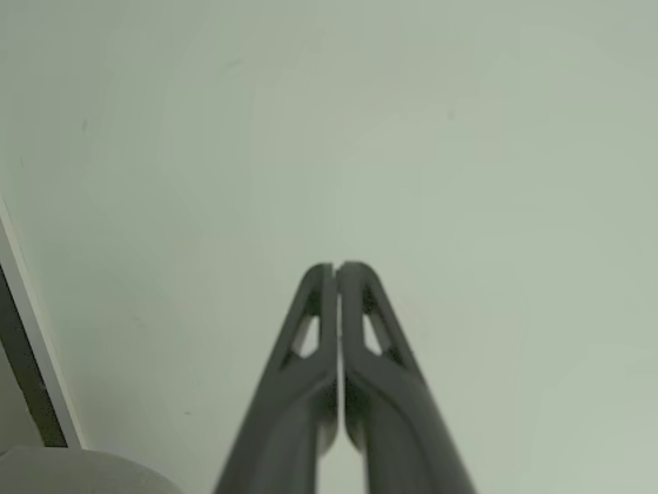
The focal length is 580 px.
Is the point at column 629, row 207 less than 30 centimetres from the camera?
No

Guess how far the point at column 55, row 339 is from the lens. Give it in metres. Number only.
0.851

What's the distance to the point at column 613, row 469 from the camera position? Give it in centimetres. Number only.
96.9

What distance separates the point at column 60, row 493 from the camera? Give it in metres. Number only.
0.626

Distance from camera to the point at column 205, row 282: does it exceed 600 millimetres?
Yes

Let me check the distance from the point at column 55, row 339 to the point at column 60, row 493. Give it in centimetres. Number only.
28.5

